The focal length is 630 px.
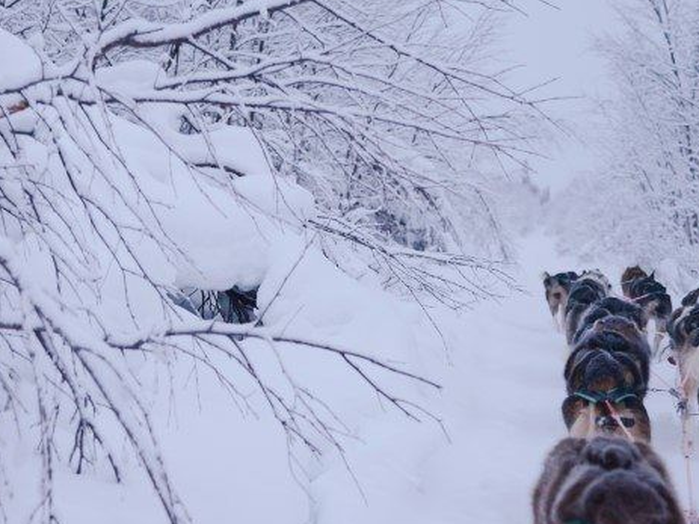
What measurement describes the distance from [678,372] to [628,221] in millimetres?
18300

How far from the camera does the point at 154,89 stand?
201 centimetres

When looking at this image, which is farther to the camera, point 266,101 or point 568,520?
point 568,520

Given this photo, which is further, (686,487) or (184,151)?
(686,487)

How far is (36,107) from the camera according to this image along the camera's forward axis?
1.84 m

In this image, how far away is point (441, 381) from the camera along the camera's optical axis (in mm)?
8594

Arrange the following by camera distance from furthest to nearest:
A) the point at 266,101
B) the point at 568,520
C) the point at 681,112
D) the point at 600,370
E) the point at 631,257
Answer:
1. the point at 631,257
2. the point at 681,112
3. the point at 600,370
4. the point at 568,520
5. the point at 266,101

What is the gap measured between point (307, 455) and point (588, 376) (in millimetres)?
2419

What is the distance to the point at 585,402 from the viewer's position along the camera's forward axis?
5.37 metres

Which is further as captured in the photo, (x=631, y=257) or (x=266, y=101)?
(x=631, y=257)

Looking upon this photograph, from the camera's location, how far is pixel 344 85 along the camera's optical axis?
197cm

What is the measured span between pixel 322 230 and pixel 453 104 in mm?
1026

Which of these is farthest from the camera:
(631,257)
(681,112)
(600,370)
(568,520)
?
(631,257)

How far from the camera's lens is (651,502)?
2.57 meters

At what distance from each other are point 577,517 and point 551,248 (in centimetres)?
6205

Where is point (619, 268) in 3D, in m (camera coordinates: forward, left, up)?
(30.34, -12.21, -0.21)

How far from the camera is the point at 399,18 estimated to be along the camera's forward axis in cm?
788

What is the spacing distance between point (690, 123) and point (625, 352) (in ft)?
34.3

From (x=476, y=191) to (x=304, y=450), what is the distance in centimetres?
282

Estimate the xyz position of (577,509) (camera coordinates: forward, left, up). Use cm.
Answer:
(265, -89, -97)

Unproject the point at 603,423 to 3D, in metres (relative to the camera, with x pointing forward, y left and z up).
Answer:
(5.08, -1.90, -1.22)

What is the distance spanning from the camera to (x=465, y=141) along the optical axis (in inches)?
77.6

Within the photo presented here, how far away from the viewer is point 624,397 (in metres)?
5.17
